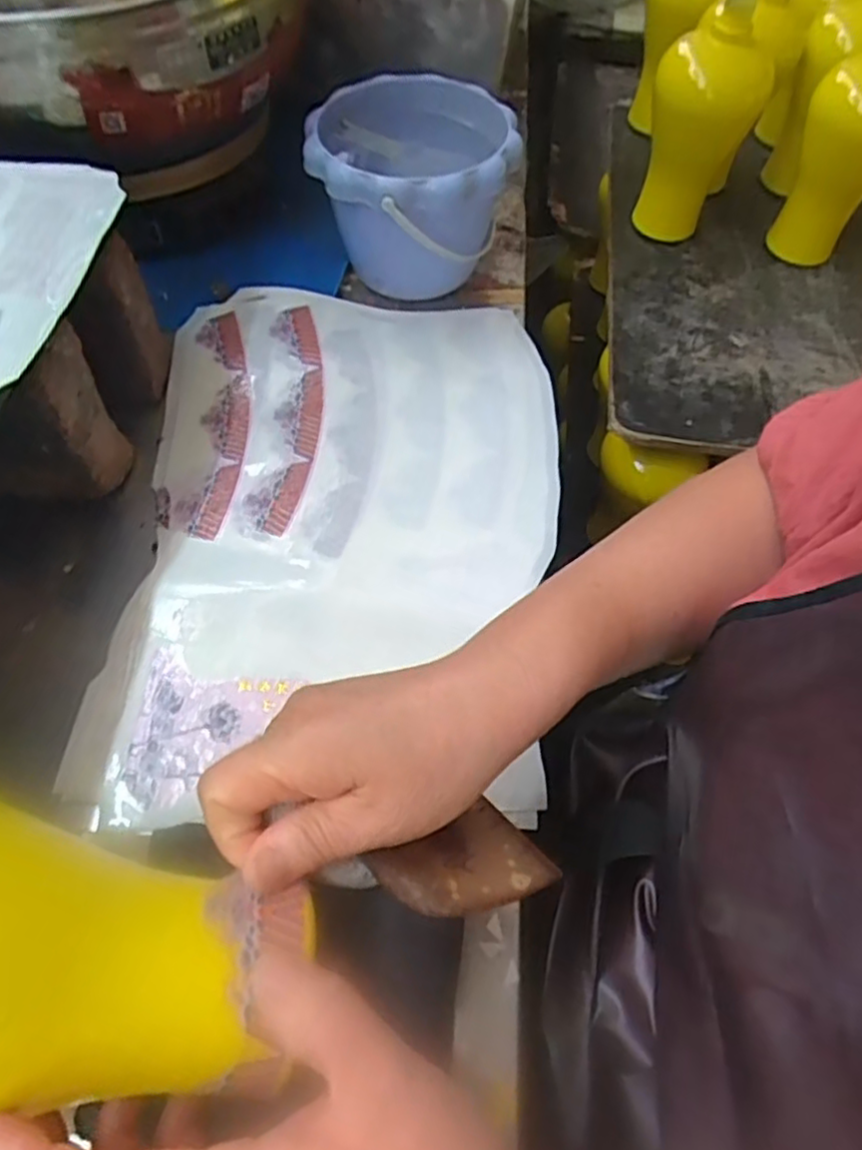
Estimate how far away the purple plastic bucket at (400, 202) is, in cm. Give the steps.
Edge pixels: (413, 74), (413, 302)
True size: about 18.5 cm
Size in pixels = 302 - 74 = 228 px
Focal length: about 680 px
Depth = focal length * true size / size in pixels = 680 * 18.5 / 228 = 55.2 cm
